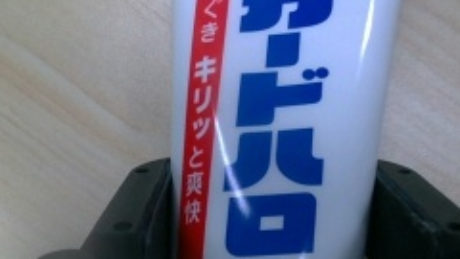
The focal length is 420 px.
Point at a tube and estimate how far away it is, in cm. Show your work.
Pixel: (286, 127)
Endpoints: (172, 164), (377, 165)
Apparent size = √((377 - 172)² + (165 - 164)²) = 205 px
Actual size ≈ 3.9 cm
Distance from the camera = focal length · actual size / apparent size = 420 · 3.9 / 205 = 8.0 cm
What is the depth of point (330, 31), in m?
0.08
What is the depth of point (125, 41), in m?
0.12
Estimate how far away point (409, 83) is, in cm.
10.8
